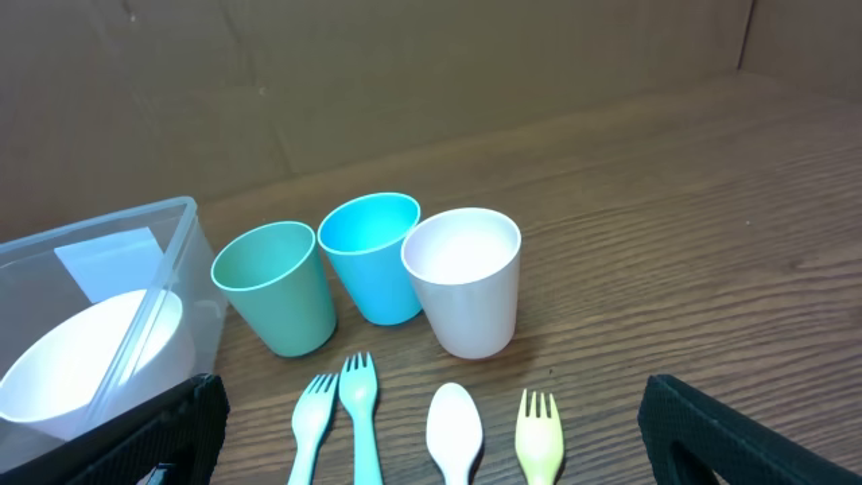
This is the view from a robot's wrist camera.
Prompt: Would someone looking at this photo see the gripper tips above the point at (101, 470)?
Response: yes

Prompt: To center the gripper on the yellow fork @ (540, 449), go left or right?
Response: right

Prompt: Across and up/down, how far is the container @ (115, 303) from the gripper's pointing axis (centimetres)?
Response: left 26.7 centimetres and down 13.1 centimetres

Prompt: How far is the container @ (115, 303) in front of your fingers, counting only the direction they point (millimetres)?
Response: 239 millimetres

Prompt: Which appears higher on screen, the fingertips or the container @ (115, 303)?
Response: the container @ (115, 303)

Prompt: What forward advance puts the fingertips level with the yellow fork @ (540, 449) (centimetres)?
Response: 9.4 centimetres

